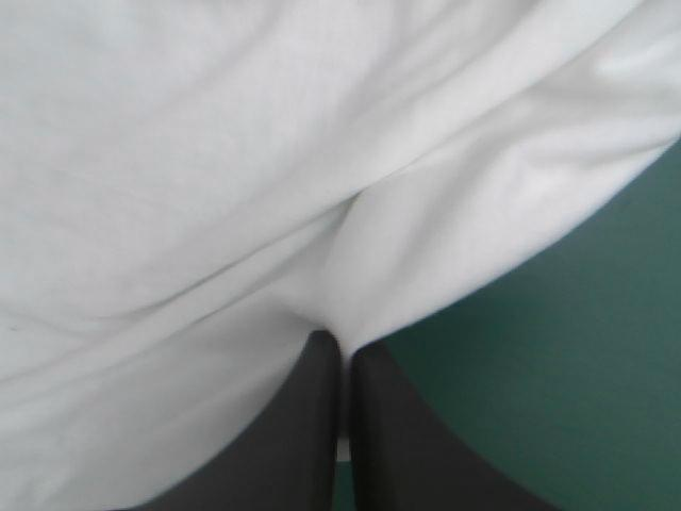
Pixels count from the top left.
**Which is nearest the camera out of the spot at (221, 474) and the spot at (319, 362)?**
Closer: the spot at (221, 474)

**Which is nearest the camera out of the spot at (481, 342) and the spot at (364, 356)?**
Closer: the spot at (364, 356)

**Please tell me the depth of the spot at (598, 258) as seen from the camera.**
Depth: 16 cm.

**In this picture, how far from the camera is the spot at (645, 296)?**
16 cm or so.

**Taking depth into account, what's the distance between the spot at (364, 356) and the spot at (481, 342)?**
About 8 cm.

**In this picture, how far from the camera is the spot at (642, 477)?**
It's 17 cm away.

